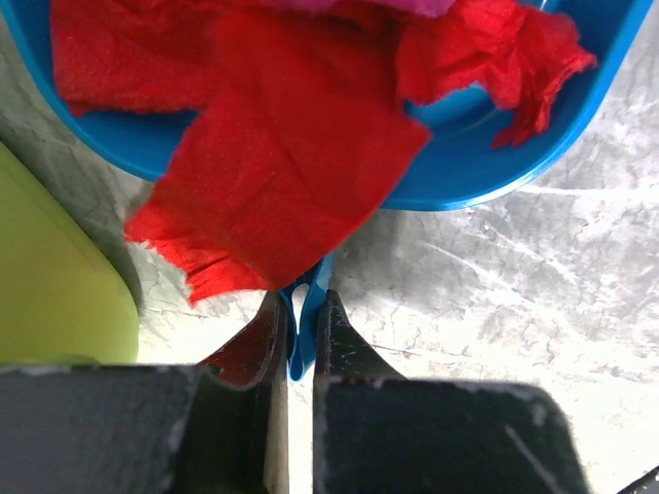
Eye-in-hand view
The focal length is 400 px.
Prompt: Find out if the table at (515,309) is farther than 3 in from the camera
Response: Yep.

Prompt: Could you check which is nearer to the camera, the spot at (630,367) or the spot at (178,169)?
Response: The spot at (178,169).

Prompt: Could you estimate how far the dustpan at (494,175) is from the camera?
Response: ~3.4 in.

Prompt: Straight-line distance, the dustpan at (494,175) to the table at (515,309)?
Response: ~2.9 in.

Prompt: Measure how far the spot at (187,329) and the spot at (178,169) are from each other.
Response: ~4.2 in.

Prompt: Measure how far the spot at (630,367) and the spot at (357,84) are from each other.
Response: ~5.9 in.

